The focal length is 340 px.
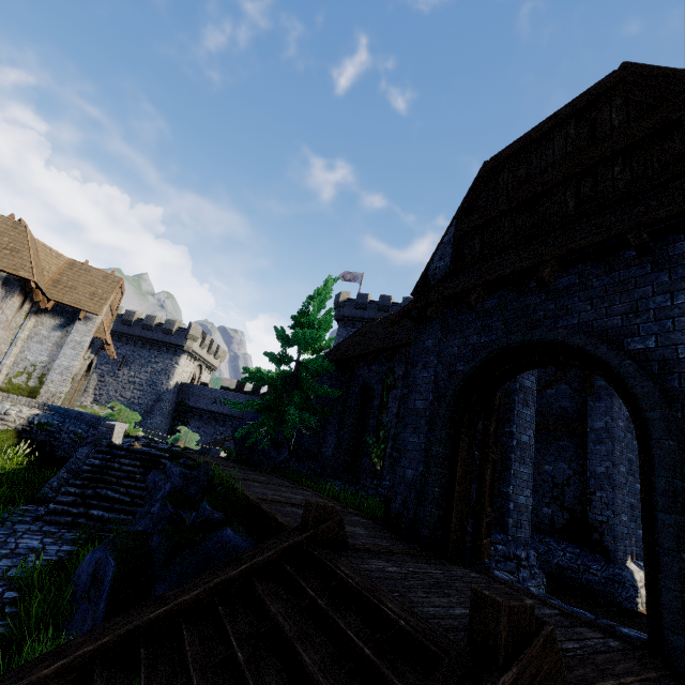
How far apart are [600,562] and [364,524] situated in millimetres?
8577

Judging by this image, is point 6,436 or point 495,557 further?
point 6,436

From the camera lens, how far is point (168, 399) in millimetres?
38719

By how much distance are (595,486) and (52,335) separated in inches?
1035

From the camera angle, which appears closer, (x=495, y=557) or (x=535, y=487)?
(x=495, y=557)

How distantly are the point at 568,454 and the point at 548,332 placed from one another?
9734 millimetres

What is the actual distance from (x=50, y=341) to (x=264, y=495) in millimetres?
18395

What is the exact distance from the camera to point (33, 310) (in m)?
18.7

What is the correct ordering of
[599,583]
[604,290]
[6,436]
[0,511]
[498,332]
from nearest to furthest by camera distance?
1. [604,290]
2. [498,332]
3. [0,511]
4. [599,583]
5. [6,436]

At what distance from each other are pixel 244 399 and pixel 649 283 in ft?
126

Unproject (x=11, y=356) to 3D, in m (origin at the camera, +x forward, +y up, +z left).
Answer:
(17.94, -0.76, 17.35)

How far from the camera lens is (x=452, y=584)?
4469mm

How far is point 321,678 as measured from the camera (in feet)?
8.63

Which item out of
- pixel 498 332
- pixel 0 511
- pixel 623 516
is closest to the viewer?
pixel 498 332

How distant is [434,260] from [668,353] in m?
5.63

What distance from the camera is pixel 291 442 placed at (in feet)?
52.5

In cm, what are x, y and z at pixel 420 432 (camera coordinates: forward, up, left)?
(739, -195, -168)

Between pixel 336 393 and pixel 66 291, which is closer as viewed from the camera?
pixel 336 393

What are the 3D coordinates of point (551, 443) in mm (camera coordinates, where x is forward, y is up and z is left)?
(13242, -3911, -8090)

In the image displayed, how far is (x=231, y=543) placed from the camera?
499 centimetres

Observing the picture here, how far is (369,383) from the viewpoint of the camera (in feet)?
49.7

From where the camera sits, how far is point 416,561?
5.26 metres

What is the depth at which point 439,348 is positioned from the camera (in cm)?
787
